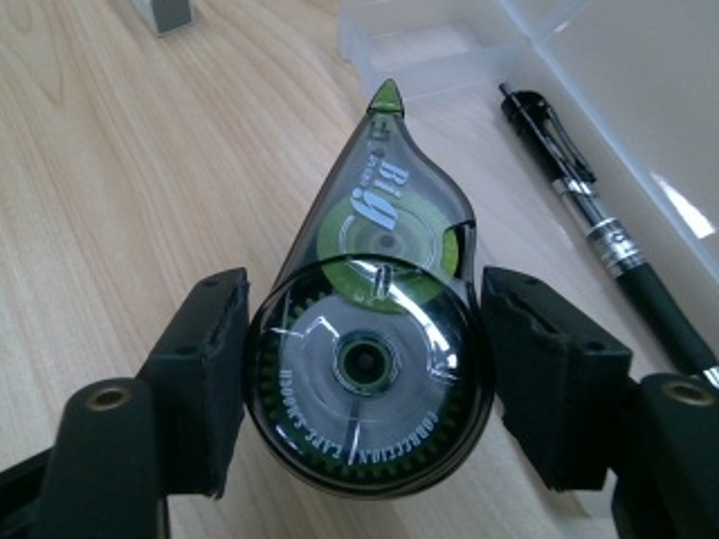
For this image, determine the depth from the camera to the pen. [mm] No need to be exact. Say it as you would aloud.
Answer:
one hundred ninety-nine millimetres
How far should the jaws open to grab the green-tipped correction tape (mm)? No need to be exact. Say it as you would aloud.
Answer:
thirty-eight millimetres
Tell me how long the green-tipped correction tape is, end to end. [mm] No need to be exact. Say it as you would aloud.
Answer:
fifty-eight millimetres
